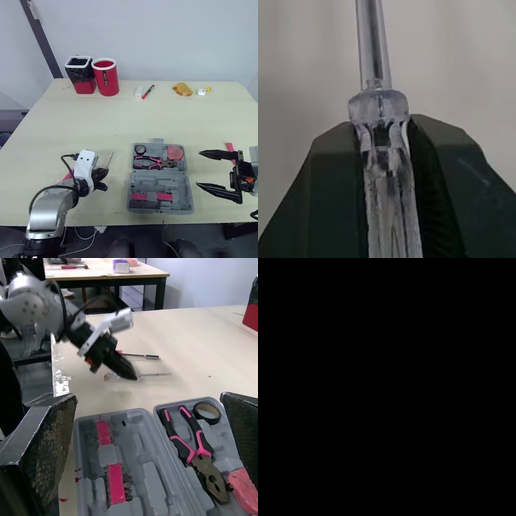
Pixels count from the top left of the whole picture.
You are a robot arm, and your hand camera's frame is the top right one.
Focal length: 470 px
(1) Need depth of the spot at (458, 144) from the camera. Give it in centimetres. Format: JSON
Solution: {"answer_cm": 8.1}
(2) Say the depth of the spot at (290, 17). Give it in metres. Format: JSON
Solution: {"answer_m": 0.127}
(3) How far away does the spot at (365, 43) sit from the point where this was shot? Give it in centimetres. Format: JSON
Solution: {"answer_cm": 10.3}
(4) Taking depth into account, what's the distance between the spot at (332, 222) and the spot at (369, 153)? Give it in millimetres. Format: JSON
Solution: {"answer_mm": 27}
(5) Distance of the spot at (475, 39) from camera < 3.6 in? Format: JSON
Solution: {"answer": false}
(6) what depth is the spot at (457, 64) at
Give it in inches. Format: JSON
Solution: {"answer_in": 5.2}
